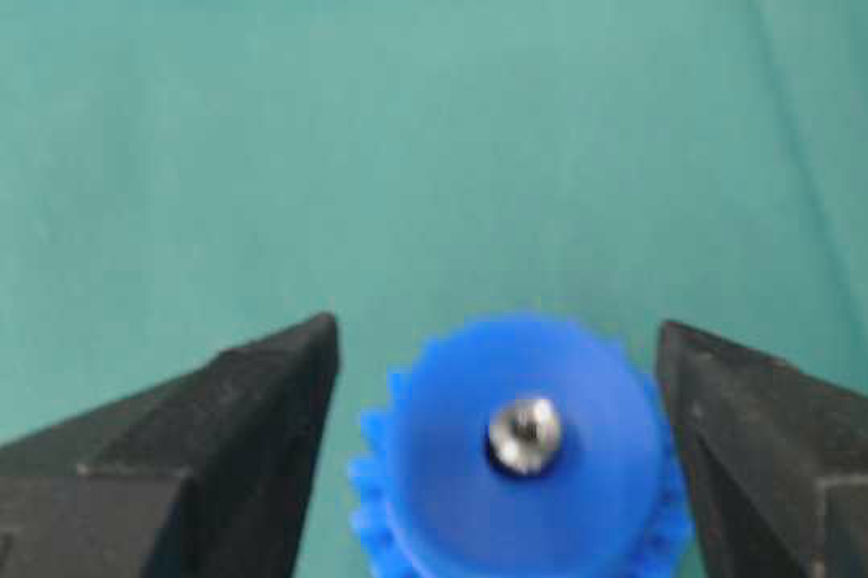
Q: From this photo, how wide is the shaft in cm? Just the number.
A: 1.2
Q: How far away does the shaft sit from the point where this was shot in cm? Just the number.
A: 18.0
